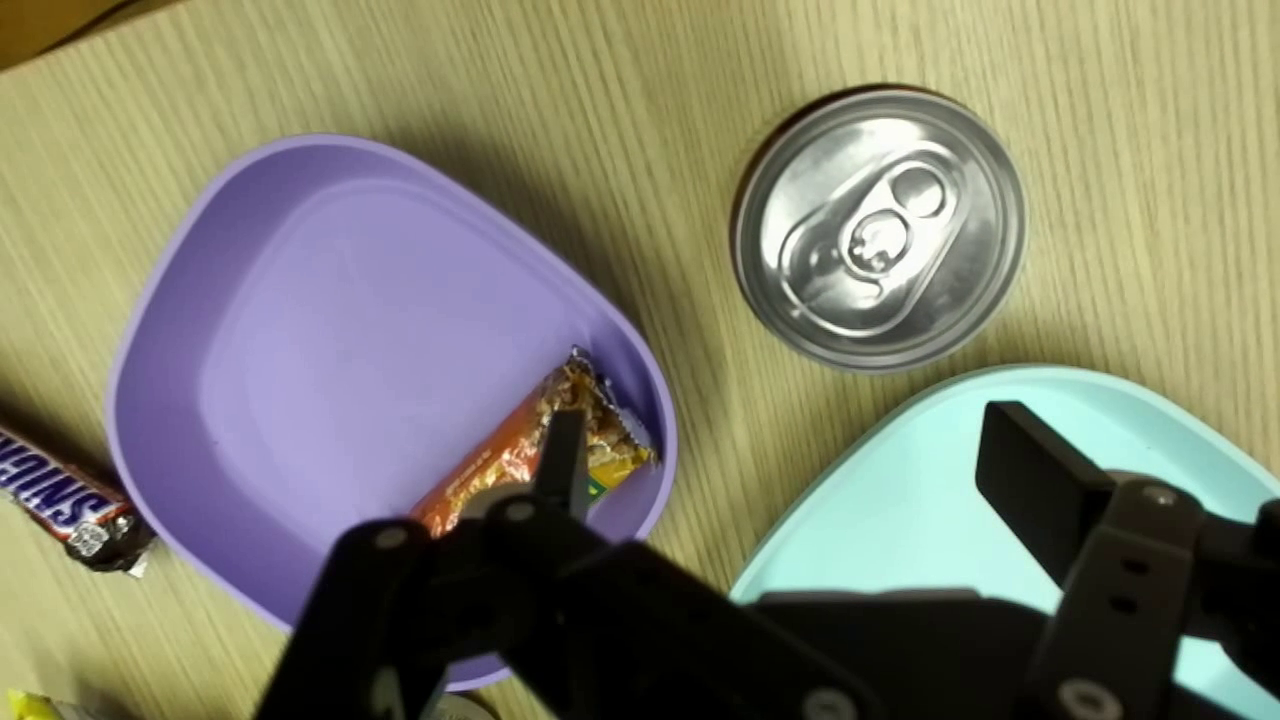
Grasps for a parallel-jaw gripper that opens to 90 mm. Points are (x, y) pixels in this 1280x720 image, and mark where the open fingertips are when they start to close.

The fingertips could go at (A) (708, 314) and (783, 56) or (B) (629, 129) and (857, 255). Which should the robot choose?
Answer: A

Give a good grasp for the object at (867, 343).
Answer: [[751, 349], [972, 72]]

